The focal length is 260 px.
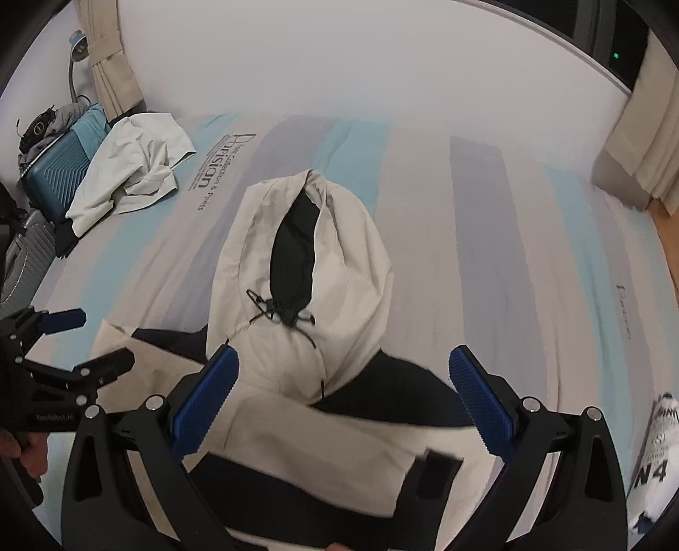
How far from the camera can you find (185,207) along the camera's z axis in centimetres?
45.7

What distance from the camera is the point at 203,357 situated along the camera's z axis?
0.887ft

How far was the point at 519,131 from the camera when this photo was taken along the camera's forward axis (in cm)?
52.6

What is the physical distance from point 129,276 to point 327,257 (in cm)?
38.6

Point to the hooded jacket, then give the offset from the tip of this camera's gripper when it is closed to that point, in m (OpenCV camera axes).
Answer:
[314,271], offset (-0.035, -0.041, 0.161)

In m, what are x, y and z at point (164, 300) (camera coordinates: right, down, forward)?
(-0.287, 0.039, 0.343)

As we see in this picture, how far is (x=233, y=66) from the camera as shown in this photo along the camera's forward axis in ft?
1.68

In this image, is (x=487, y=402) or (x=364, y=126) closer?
(x=487, y=402)

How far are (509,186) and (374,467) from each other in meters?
0.59

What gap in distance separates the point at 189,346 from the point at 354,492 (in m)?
0.25

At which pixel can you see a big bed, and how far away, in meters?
[488, 254], 0.397 meters

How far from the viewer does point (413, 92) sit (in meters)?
0.53

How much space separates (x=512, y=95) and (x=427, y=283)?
1.910ft

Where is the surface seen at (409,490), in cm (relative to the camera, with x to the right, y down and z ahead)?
(5.9, 19.6, 17.5)

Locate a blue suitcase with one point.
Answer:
(55, 178)

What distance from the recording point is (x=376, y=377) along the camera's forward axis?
0.27 m

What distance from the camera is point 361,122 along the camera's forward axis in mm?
589

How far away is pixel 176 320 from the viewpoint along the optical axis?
1.070ft

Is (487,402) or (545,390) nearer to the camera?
(487,402)
